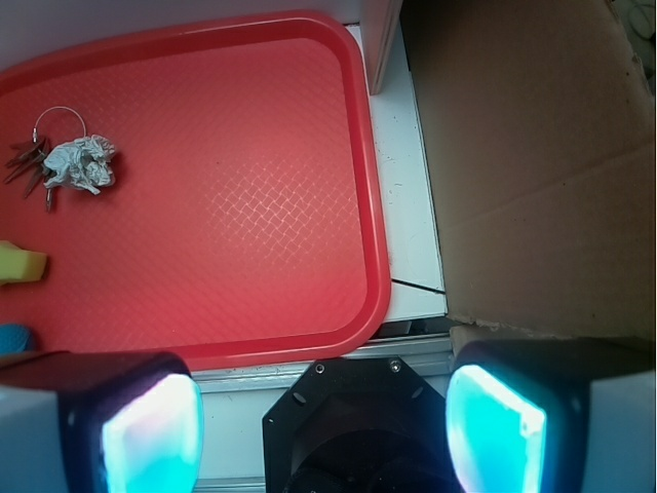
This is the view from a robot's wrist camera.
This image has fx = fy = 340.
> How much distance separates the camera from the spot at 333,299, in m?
0.302 m
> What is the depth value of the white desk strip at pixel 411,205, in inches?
12.0 in
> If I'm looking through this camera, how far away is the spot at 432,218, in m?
0.301 m
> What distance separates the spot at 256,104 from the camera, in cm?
31.6 cm
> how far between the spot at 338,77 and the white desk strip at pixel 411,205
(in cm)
14.0 cm
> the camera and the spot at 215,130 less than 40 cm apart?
yes
